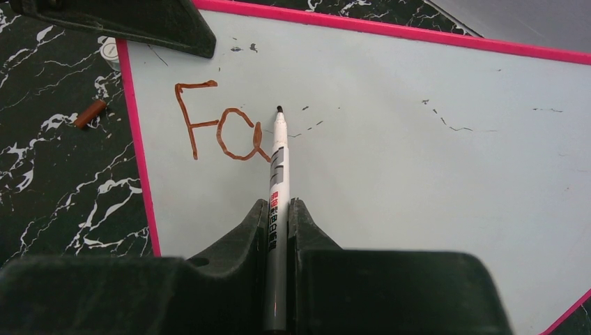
For my depth test, please say which of the spot at pixel (46, 236) and the spot at pixel (141, 109) is the farther object. The spot at pixel (46, 236) is further away.
How far does the spot at pixel (326, 243) lie from the point of view of this shot? About 3.5 inches.
If you measured straight from the spot at pixel (366, 228) to the spot at pixel (46, 236) with a ruler, what would you get? 13.8 inches
Compared with the spot at pixel (316, 93), is the spot at pixel (506, 243) farther from the camera? (yes/no) Yes.
does the spot at pixel (399, 199) sit further than 17 inches away from the lens
(yes/no) No.
What's the depth of the spot at pixel (366, 228) in this frame? I'd say 9.7 inches.
